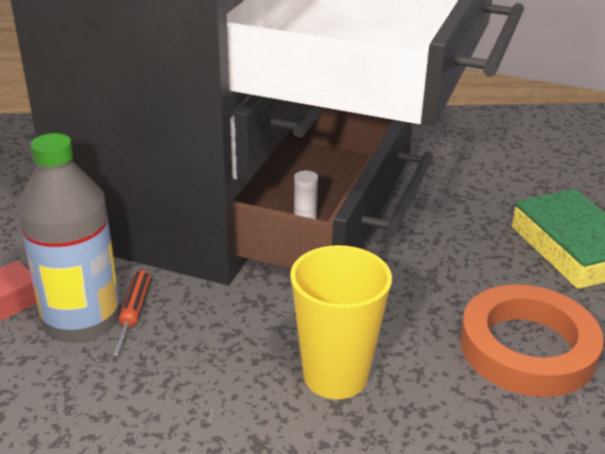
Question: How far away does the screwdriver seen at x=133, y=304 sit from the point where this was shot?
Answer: The estimated depth of the screwdriver seen at x=133, y=304 from the camera is 28.5 inches.

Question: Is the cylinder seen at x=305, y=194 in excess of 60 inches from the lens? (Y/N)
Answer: N.

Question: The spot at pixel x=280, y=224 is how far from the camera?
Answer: Along the camera's viewing axis, the spot at pixel x=280, y=224 is 29.4 inches out.

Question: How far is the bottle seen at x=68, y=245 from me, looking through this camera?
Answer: The distance from the camera to the bottle seen at x=68, y=245 is 25.6 inches.

